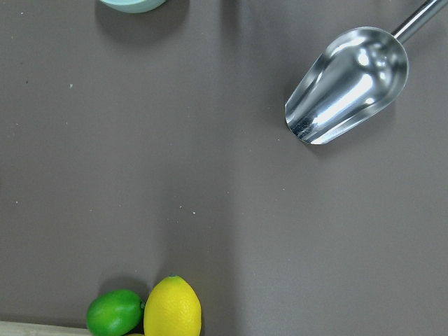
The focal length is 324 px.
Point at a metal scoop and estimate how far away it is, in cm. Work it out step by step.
Pixel: (346, 88)
Opposite edges: (344, 33), (395, 99)
Apparent size = √((395 - 344)² + (99 - 33)²) = 83 px
Actual size ≈ 9.6 cm
Depth = focal length × actual size / apparent size = 324 × 9.6 / 83 = 37.5 cm
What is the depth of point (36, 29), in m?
0.466
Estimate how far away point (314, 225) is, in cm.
40.3
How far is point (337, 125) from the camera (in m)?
0.386
